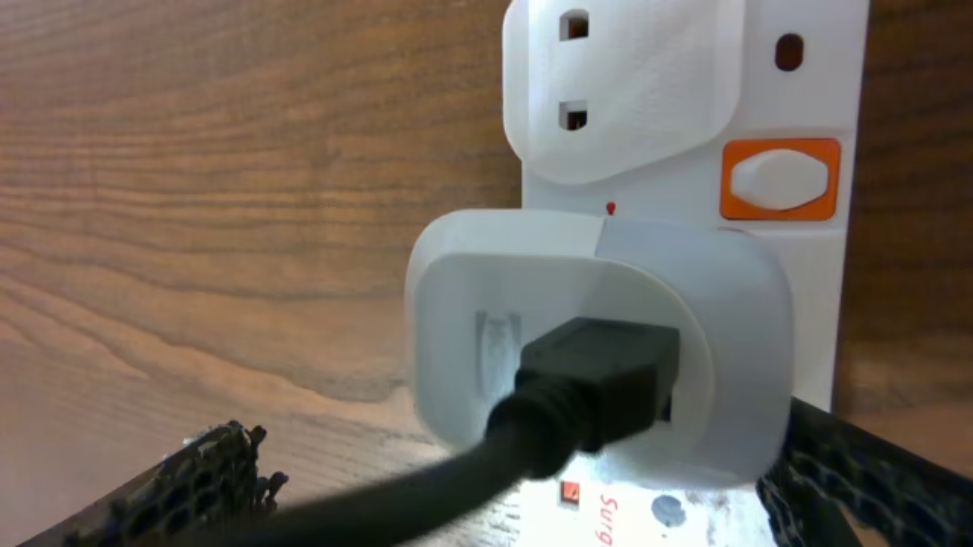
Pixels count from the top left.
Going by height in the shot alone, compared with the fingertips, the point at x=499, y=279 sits higher.
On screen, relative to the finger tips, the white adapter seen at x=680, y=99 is higher.
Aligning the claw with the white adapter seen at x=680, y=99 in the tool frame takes 4 cm to the right and 6 cm up.
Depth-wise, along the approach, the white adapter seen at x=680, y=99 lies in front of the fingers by 3 cm.
